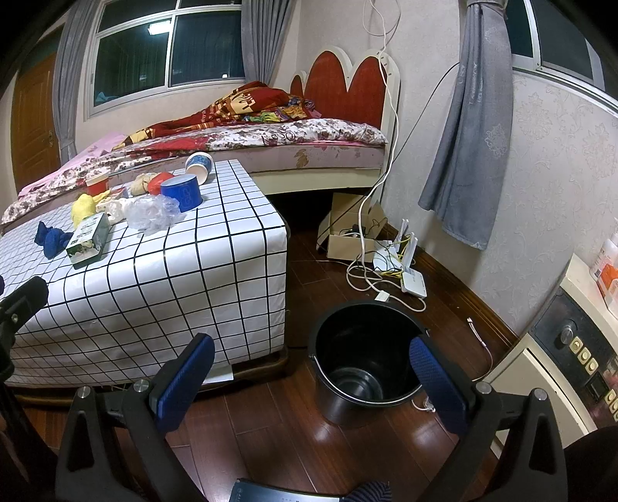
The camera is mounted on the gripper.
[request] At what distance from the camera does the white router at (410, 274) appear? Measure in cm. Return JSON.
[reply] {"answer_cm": 90.3}
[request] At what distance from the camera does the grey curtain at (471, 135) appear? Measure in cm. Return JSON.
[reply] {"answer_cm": 50.2}
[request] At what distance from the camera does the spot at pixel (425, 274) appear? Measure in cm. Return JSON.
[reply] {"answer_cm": 98.2}
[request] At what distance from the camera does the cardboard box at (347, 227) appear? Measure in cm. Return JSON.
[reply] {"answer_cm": 118.3}
